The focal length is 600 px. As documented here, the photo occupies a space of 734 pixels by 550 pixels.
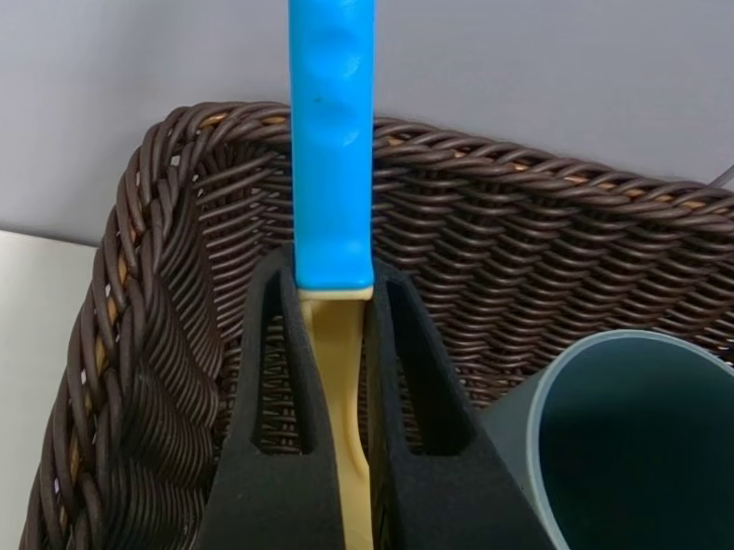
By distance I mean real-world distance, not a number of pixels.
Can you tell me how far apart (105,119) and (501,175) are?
0.436 ft

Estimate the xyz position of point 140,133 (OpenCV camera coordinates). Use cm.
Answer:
(-8.0, -5.0, 20.5)

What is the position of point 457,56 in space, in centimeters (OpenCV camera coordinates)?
(2.5, -6.2, 17.8)

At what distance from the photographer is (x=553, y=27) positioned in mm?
169

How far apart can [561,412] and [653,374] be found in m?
0.032

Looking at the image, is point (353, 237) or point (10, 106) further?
point (10, 106)

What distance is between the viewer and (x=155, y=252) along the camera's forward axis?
15.3 cm

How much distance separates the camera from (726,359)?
28.1 centimetres

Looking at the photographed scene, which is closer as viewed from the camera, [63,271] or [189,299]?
[189,299]

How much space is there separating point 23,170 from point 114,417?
0.142 metres

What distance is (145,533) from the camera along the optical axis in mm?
152

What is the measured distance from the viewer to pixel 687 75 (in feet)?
0.598

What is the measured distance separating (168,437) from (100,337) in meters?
0.051

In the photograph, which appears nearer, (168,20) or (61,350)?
(168,20)

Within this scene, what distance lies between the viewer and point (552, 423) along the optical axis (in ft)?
0.656

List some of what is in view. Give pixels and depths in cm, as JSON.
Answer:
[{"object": "blue handle", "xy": [333, 120], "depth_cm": 10.2}]

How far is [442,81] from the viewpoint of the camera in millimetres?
185

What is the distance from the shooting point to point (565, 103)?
191 millimetres
